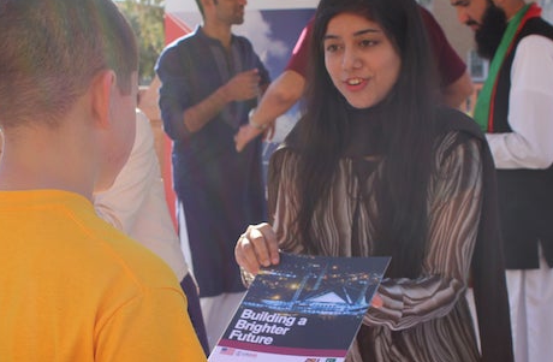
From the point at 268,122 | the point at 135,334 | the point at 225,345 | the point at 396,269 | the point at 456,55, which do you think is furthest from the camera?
the point at 268,122

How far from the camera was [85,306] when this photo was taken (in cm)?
84

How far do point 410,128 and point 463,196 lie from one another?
0.20 meters

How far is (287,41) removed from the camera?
176 inches

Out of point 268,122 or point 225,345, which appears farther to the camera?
point 268,122

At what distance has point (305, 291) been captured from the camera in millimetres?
1429

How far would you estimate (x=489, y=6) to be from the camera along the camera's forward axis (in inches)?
129

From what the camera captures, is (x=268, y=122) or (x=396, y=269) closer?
(x=396, y=269)

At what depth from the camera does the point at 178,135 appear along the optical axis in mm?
4092

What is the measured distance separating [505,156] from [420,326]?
1.59 metres

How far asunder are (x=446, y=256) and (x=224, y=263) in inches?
103

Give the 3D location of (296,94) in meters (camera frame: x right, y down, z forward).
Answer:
(0.09, -0.38, 3.53)

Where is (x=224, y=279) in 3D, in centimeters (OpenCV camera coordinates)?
(-27, 51, 420)

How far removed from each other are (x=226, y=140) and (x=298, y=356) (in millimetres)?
2909

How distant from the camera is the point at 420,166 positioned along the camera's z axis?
1735 mm

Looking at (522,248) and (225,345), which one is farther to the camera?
(522,248)

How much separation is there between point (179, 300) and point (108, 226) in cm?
12

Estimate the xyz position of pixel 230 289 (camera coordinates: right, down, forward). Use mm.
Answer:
(-240, 560, 4211)

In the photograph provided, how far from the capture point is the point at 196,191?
416cm

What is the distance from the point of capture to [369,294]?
1406 mm

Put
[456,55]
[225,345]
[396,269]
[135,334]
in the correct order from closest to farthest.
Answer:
[135,334] → [225,345] → [396,269] → [456,55]

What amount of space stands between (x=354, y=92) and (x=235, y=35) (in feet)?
8.41

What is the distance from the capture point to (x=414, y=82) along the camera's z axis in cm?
184
